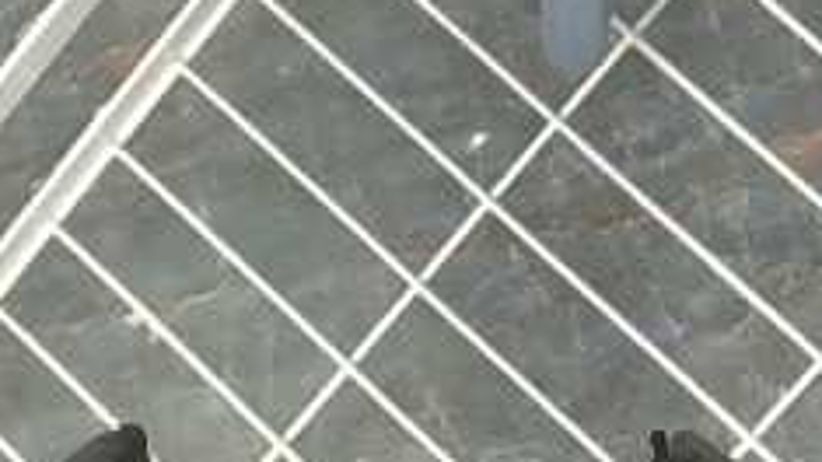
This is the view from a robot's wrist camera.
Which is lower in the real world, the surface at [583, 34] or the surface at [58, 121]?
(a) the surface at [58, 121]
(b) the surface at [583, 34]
(a) the surface at [58, 121]
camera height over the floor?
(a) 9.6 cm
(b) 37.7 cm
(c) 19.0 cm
(b) 37.7 cm
